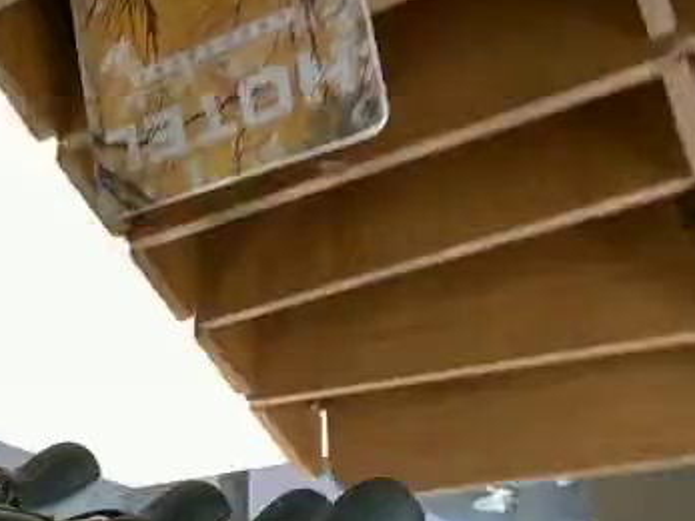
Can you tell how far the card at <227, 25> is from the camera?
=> Approximately 14.1 centimetres.
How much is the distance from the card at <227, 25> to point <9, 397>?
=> 44.7 centimetres or so.
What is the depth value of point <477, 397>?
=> Close to 20.4 centimetres.
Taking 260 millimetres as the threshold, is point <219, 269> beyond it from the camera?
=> No.
